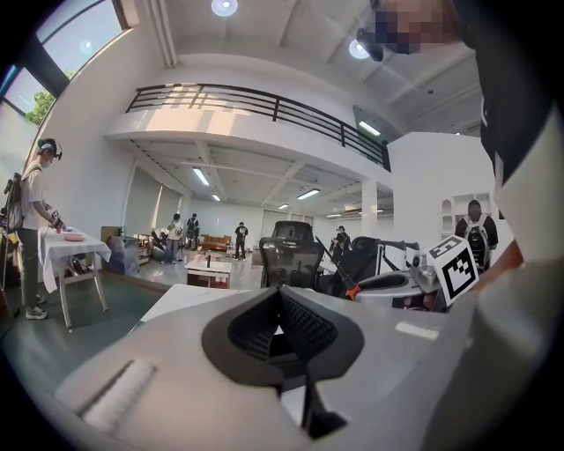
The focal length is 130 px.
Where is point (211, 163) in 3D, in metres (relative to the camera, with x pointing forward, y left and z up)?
(2.896, 1.662, 1.475)

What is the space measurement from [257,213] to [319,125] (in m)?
3.81

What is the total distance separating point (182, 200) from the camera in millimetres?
4571

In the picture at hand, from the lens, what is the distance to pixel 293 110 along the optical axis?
223.9 centimetres

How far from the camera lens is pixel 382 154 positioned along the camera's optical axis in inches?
118.33

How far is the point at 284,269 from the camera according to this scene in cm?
110.5

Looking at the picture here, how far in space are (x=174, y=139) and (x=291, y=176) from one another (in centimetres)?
277.4

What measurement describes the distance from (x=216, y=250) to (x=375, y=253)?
527.3 cm

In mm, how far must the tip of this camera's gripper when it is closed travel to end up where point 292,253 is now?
954

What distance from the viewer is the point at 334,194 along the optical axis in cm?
436.1

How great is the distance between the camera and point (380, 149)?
303.0 cm

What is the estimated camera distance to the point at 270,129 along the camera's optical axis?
6.132ft

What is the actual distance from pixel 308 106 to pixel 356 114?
255.0 centimetres

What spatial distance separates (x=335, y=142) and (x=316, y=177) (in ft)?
3.80

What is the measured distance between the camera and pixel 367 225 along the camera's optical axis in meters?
2.53

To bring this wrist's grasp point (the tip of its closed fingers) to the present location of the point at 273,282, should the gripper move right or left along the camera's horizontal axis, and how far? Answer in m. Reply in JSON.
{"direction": "left", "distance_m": 0.062}

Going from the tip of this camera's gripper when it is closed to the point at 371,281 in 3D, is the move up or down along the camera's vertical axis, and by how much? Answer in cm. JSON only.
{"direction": "down", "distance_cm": 5.1}

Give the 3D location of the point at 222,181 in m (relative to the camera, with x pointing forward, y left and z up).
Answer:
(4.415, 2.039, 1.483)

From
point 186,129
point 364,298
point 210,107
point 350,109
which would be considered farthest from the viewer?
point 350,109

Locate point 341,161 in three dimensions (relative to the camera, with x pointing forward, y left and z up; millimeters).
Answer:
(2258, -1171, 1175)

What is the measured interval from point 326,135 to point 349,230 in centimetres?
427.3

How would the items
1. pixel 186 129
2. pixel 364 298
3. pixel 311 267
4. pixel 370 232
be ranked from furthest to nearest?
pixel 370 232, pixel 186 129, pixel 311 267, pixel 364 298

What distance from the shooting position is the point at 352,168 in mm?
2341

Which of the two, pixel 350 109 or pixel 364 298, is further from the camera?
pixel 350 109

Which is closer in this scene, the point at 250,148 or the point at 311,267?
the point at 311,267

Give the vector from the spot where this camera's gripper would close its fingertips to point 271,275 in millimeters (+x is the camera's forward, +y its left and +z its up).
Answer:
(1018, 78, -407)

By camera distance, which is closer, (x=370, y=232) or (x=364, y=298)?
(x=364, y=298)
